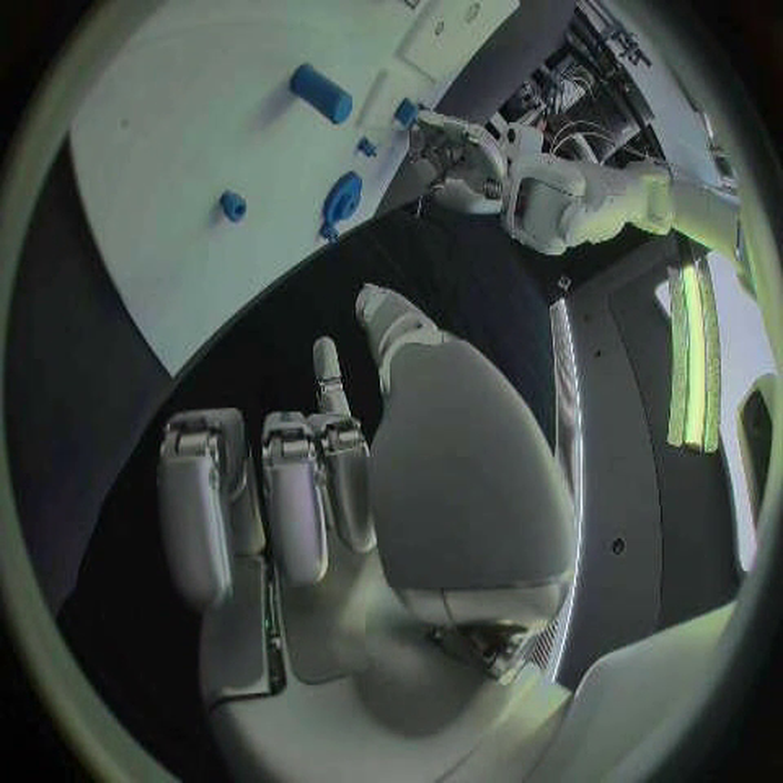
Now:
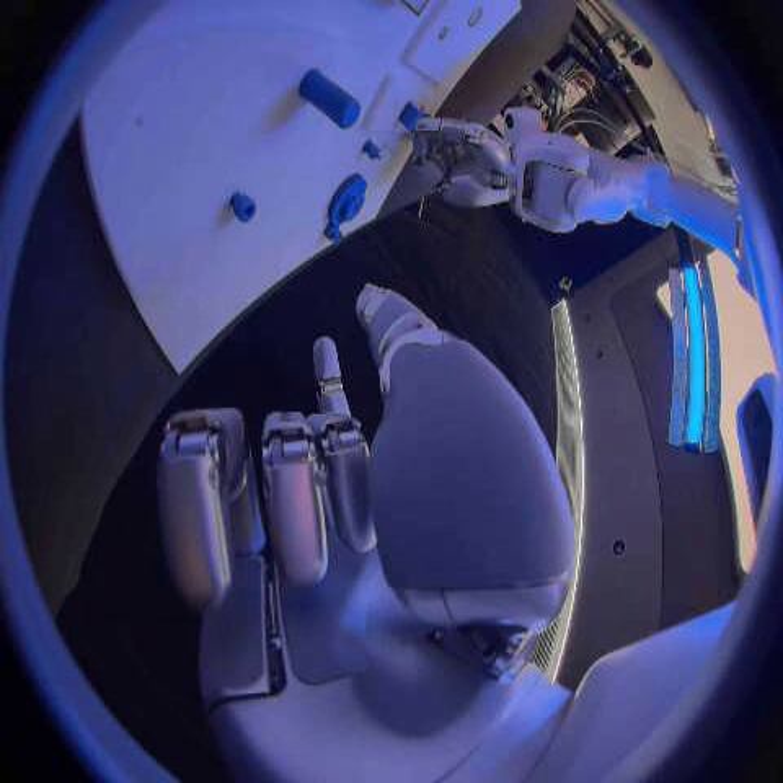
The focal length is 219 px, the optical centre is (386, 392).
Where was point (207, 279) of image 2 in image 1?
[200, 280]
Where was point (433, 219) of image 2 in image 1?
[432, 218]
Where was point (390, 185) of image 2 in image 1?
[387, 183]
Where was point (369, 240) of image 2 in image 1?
[367, 239]
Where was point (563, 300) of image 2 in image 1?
[562, 299]
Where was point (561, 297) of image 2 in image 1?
[560, 296]
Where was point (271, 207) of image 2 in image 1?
[263, 207]
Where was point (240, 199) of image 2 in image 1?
[231, 199]
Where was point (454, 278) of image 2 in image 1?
[452, 277]
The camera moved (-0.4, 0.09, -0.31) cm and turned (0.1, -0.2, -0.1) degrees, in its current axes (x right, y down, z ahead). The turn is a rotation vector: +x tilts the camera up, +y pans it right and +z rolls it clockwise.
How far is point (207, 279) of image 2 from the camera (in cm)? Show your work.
Same point in image 1: (200, 280)
Lens distortion: too large to triangulate
Depth by eye ≈ 13.0 cm
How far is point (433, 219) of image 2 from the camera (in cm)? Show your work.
Same point in image 1: (432, 218)
Lens distortion: too large to triangulate
Depth by eye ≈ 118.8 cm
